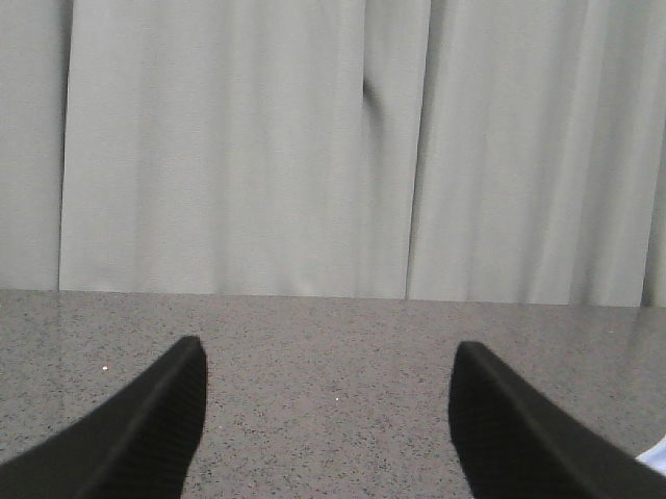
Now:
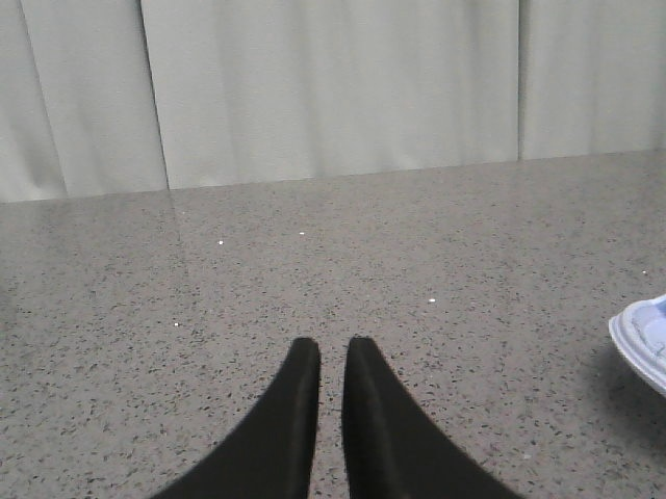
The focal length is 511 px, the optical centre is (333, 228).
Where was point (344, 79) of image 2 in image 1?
[257, 209]
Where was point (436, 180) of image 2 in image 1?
[330, 312]
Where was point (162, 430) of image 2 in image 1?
out of view
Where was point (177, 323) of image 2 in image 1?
hidden
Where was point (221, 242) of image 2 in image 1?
[105, 368]
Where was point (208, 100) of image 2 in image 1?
[119, 210]
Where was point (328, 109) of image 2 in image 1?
[237, 233]
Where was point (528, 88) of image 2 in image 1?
[418, 237]
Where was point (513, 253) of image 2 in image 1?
[387, 410]
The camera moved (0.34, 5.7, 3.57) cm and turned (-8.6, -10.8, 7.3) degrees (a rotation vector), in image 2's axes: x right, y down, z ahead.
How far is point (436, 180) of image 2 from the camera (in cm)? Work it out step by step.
In image 1: (330, 312)
Lens distortion: small
With the camera's turn undone = (330, 312) rotated by (8.6, 10.8, -7.3) degrees = (433, 229)
Parallax in y = 229 - 180 = 49 px
Pixels from centre = 229 - 228 = 1 px
Depth = (focal length * move down - pixels from centre * move ahead) / parallax = (511 * 5.7 - 1 * 3.57) / 49 = (2912.7 - 3.57) / 49 = 2909.13 / 49 = 59.4 cm
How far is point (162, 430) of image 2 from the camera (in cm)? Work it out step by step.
In image 1: out of view, so can't triangulate
Depth by eye ≈ 24.3 cm
